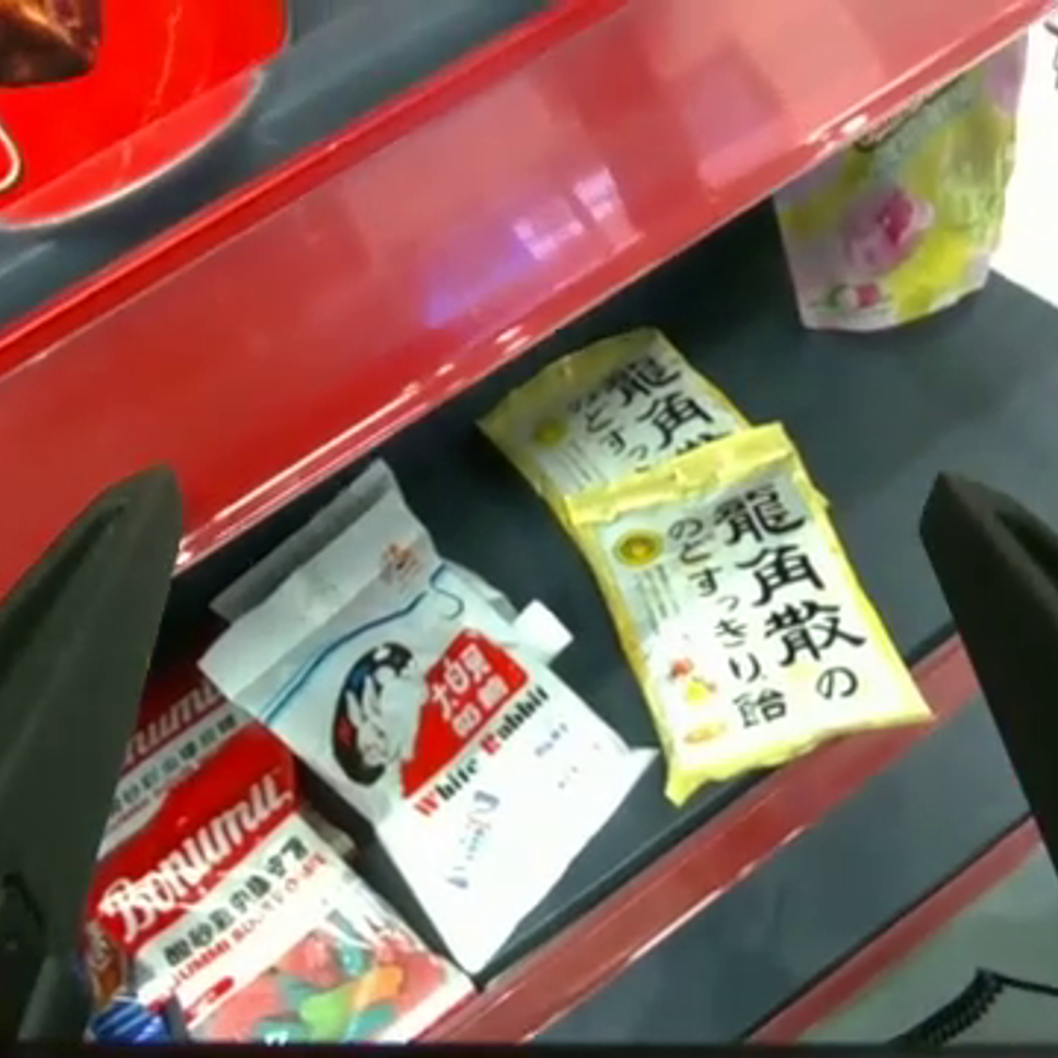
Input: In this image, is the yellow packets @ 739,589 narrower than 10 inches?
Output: yes
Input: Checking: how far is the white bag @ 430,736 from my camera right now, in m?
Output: approx. 0.500 metres
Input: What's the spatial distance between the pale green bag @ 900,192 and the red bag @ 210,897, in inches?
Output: approx. 21.5 inches
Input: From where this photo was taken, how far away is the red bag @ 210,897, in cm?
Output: approx. 48.0 centimetres
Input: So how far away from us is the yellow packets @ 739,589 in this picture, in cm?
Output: approx. 52.0 centimetres
